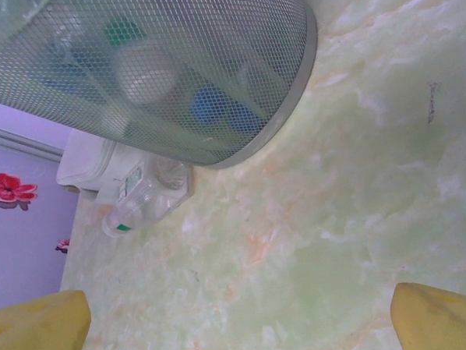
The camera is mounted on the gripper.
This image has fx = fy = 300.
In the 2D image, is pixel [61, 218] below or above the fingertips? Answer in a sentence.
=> Pixel [61, 218] appears above the fingertips in the 2D image.
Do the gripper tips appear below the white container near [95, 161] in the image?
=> Yes.
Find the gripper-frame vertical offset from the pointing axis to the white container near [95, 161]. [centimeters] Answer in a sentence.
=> The up/down move of the end effector in its own frame that lines it up with the white container near [95, 161] is 6.1 cm down.
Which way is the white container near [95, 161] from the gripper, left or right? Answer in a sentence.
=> With respect to the fingers, the white container near [95, 161] is located on the left.
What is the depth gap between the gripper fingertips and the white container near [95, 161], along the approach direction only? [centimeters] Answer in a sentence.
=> The gripper's remaining advance to be level with the white container near [95, 161] is 28.6 cm.
